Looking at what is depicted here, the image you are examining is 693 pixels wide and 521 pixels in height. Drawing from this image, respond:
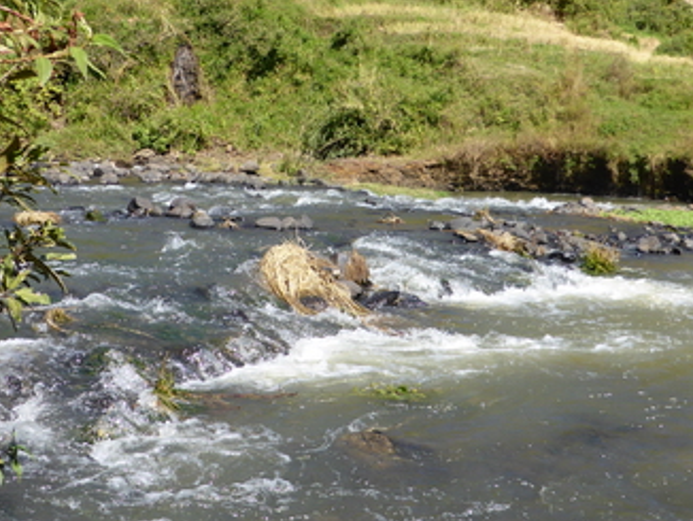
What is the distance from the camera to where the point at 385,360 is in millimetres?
8947

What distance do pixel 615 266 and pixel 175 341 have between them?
304 inches

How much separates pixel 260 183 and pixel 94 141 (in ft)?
27.4

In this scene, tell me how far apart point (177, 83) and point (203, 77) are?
3.68ft

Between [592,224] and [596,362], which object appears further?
[592,224]

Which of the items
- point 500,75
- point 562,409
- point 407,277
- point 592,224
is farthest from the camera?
point 500,75

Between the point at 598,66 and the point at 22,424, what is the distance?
2642 cm

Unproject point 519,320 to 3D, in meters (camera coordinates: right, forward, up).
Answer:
(2.15, 10.75, -0.73)

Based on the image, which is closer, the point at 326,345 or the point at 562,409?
the point at 562,409

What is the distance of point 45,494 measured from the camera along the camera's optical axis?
572 centimetres

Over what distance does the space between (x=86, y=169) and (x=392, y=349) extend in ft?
53.3

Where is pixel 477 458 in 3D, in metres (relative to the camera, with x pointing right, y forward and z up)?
(0.96, 6.39, -1.44)

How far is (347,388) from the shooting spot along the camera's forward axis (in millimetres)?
8038

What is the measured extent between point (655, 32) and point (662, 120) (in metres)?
16.0

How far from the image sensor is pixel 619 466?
6.24m

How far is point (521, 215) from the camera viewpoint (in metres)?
19.2

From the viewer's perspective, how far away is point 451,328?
1027 centimetres

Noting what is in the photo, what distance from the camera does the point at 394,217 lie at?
58.4 feet

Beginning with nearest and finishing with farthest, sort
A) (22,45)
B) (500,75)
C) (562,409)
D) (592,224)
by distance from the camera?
(22,45) < (562,409) < (592,224) < (500,75)

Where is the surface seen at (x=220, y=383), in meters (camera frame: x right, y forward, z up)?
(-1.16, 8.18, -1.13)

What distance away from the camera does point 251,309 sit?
10172mm

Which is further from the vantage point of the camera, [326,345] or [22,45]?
[326,345]

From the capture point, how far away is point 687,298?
11.9m
